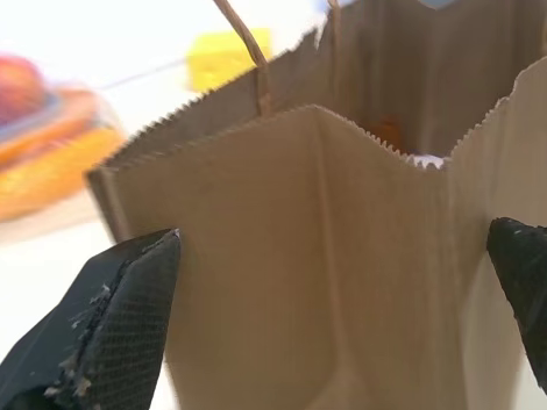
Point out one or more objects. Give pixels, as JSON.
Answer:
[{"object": "plush toys", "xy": [388, 130]}]

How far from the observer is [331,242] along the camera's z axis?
0.130 metres

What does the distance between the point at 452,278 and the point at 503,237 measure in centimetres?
1.3

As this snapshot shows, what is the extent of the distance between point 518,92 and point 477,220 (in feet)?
0.107

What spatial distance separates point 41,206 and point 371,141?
1.123 ft

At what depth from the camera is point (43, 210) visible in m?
0.372

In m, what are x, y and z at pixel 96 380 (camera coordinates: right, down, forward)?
(-0.024, 0.024, 0.063)

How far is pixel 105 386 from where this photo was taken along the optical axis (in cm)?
6.5

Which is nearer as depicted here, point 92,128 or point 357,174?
point 357,174

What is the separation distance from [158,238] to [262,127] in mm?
39

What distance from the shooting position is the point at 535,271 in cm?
8.0

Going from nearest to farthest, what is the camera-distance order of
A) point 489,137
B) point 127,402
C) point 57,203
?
point 127,402 → point 489,137 → point 57,203

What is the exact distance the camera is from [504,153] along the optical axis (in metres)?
0.100

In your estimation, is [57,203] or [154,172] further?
[57,203]

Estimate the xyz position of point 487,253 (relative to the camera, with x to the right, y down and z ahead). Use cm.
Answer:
(4.8, 1.1, 10.1)

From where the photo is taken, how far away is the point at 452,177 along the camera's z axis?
0.276 feet

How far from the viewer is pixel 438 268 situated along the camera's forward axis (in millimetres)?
93

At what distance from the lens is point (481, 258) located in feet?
0.325
